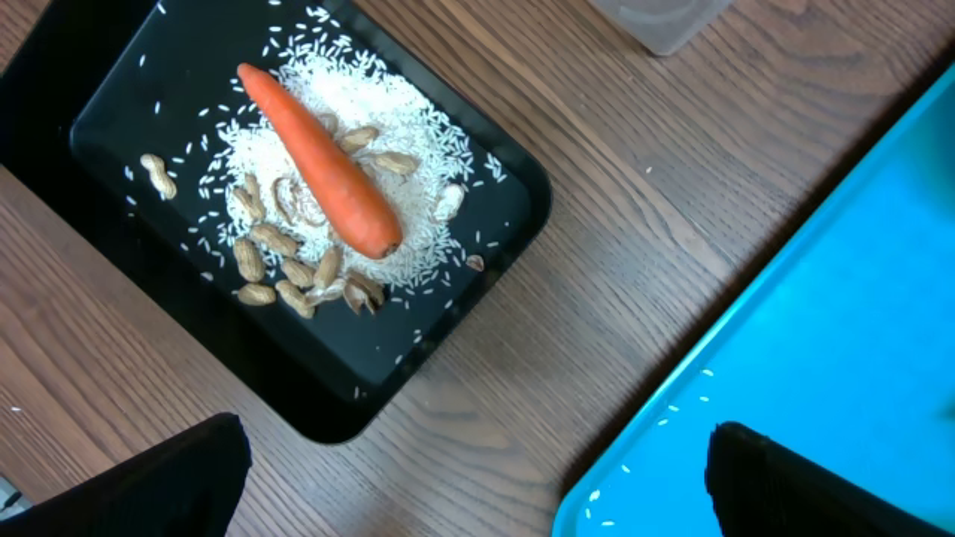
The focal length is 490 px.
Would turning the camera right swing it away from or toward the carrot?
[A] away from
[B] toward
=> A
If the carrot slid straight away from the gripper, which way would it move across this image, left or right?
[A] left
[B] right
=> A
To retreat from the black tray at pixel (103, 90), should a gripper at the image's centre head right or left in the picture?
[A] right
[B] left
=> A
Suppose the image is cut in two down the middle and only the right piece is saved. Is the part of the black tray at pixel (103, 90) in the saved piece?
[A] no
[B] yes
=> A
